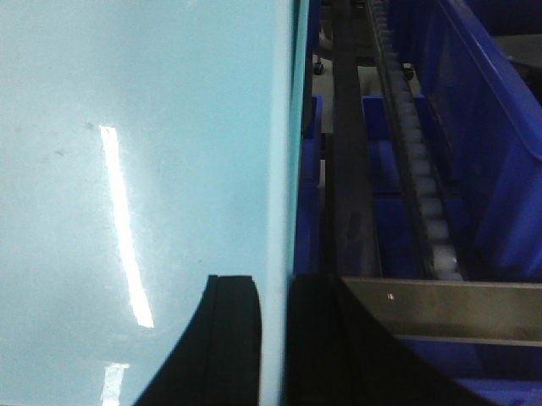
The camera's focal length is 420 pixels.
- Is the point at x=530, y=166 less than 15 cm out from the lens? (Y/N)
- N
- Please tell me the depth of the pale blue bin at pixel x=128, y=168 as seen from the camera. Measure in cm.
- About 20.7 cm from the camera.
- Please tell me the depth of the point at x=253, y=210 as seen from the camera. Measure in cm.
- I'd say 20.0 cm.
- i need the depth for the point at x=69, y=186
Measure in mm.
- 208 mm or so.
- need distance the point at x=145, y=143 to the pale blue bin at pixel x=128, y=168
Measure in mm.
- Looks like 15 mm.
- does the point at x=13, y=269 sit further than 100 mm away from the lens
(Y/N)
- Y
